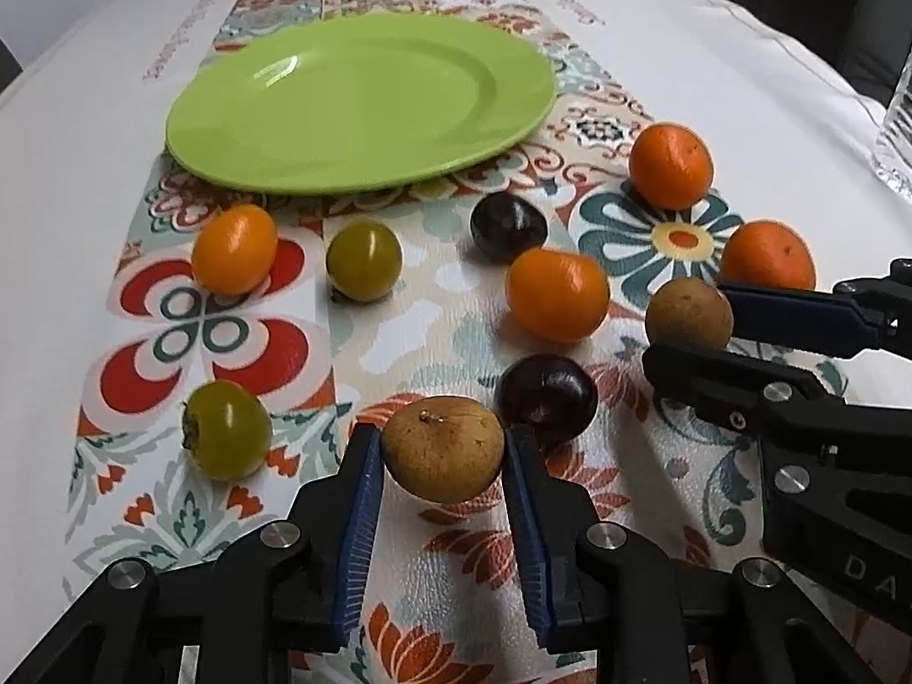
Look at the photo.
Determine whether the small brown fruit located at (x=445, y=443) is narrower than 4 centimetres. Write 1 for yes and 0 for no. 1
Edge to edge, how wide is the orange fruit located at (x=558, y=294)? No need to be exact. Write numbers in words. Three centimetres
Tell me how far it is between the small brown fruit located at (x=445, y=443) and the dark plum located at (x=506, y=226). No need to be exact. Write numbers in words. Ten centimetres
Please compute the straight-line distance between the green plate located at (x=365, y=100) and the orange fruit located at (x=558, y=294). No need to be exact. Write numbers in words. Eighteen centimetres
